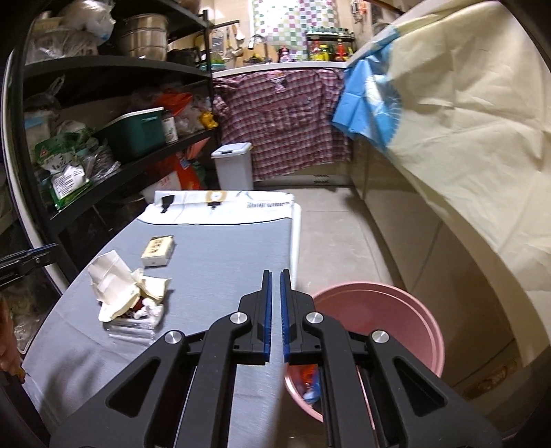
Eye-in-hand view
Of the two, point x=200, y=212 and point x=416, y=347, the farther is point x=200, y=212.
The direct distance between point x=124, y=75 and point x=190, y=271 works out to 0.76 meters.
Straight-line distance, point x=435, y=99 to point x=260, y=115: 1.07 meters.
The distance from the camera to point x=172, y=295 is 0.30 meters.
Weighing point x=124, y=75 against point x=190, y=271 for camera distance, the nearer is point x=190, y=271.
The camera sees point x=435, y=99 at a depth of 0.26 meters.
